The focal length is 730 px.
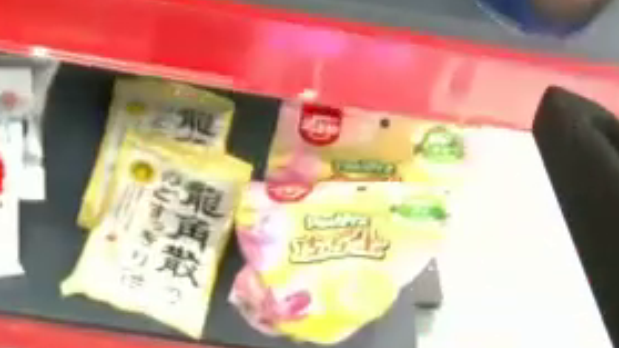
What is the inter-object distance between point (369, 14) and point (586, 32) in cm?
10.7

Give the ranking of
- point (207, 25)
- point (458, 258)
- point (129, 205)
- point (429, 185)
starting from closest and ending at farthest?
point (207, 25) → point (429, 185) → point (129, 205) → point (458, 258)

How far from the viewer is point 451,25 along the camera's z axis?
34.6 centimetres

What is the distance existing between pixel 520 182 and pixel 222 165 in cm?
102.9

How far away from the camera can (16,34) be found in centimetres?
31.5

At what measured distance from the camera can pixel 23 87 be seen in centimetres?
71.7

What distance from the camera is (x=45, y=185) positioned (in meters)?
0.72

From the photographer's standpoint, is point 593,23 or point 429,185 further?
point 429,185

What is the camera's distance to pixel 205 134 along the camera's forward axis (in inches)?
30.60

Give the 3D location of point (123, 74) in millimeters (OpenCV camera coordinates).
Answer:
(-212, -114, 808)

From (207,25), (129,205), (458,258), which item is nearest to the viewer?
(207,25)

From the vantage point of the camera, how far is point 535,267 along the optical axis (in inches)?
60.87

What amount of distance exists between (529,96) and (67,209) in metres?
0.50

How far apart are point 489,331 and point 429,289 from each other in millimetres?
142

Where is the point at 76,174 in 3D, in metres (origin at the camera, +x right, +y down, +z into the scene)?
(-0.243, 0.000, 0.740)

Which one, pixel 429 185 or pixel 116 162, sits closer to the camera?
pixel 429 185

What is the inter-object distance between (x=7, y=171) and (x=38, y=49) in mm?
396

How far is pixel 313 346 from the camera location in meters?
0.72

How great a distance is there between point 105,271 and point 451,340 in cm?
89.9

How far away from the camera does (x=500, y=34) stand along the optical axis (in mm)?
352

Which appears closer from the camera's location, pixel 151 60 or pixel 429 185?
pixel 151 60

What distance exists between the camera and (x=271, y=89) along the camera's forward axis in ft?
1.13

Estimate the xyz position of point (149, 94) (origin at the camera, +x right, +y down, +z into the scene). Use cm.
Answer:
(-17.7, -8.8, 79.1)
